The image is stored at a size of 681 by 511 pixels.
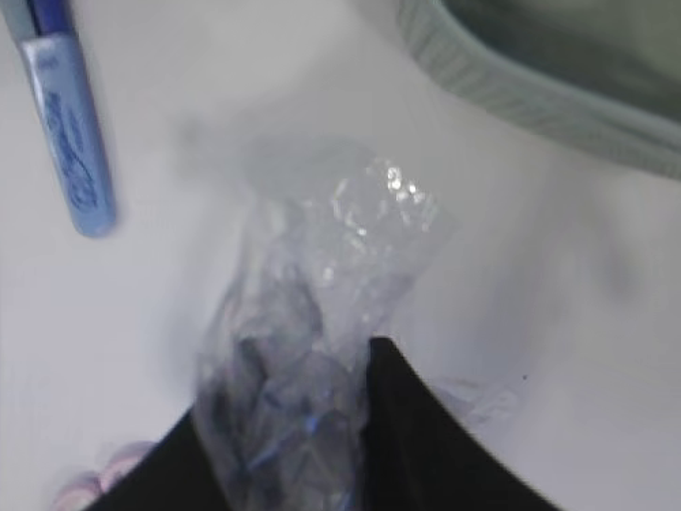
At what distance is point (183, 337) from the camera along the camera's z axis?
0.241 m

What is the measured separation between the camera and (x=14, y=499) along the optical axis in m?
0.242

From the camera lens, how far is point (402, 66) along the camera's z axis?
23.7 centimetres

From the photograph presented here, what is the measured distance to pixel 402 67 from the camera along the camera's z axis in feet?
0.778

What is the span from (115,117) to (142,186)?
2.6 cm

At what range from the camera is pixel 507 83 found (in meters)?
0.162

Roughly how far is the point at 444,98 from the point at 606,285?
0.090 m

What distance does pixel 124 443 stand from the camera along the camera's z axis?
9.55 inches

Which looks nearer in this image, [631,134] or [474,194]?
[631,134]

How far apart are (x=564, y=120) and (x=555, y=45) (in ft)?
0.265

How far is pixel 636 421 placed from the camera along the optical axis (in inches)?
9.96

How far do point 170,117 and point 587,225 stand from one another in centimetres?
15.5

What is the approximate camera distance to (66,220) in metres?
0.235

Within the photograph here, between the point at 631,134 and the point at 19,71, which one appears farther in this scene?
the point at 19,71

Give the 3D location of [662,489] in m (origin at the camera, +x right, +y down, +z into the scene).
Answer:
(0.117, 0.085, 0.255)

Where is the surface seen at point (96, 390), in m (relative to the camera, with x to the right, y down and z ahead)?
(-0.088, 0.048, 0.241)

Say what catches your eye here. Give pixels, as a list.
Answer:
- crumpled plastic sheet (319, 312)
